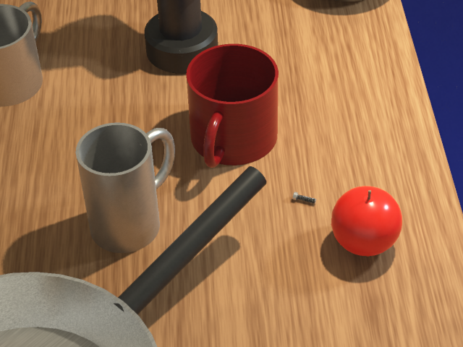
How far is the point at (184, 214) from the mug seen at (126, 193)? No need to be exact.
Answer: I get 4 inches.
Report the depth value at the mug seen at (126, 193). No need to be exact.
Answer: 35 inches, roughly.
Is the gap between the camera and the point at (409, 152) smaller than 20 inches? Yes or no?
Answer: No
